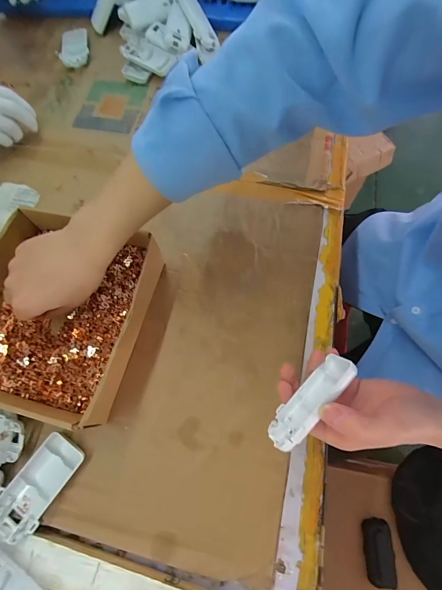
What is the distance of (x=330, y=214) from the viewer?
1.360ft

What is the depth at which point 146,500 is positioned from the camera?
31.7 centimetres

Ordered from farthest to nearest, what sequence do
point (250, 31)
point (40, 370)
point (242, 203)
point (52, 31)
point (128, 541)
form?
point (52, 31) > point (242, 203) > point (40, 370) > point (128, 541) > point (250, 31)

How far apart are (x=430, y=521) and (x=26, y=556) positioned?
2.298ft

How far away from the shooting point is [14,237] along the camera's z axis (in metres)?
0.357

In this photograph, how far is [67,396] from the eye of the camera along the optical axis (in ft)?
1.075

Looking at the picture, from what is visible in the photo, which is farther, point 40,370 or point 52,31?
point 52,31

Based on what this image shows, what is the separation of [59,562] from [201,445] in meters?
0.166

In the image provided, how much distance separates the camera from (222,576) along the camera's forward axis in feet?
0.964

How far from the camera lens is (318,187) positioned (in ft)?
1.390

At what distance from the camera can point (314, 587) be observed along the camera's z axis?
0.288 metres

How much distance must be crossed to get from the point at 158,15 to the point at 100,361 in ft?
1.806

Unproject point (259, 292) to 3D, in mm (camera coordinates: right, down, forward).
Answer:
(48, -3, 382)

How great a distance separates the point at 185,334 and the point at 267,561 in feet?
0.788

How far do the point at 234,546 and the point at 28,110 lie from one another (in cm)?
61.2

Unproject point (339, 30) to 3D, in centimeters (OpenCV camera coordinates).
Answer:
(7.6, -17.1, 19.6)

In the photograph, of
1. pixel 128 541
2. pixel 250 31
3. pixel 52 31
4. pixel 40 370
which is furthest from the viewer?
pixel 52 31

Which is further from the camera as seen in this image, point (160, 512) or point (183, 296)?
point (183, 296)

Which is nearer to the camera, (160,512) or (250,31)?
(250,31)

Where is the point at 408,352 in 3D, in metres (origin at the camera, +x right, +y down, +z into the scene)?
(0.285, 0.087, 0.465)

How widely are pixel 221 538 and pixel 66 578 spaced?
0.148 meters

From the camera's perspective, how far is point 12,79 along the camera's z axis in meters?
0.511

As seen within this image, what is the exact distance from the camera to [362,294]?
1.685ft
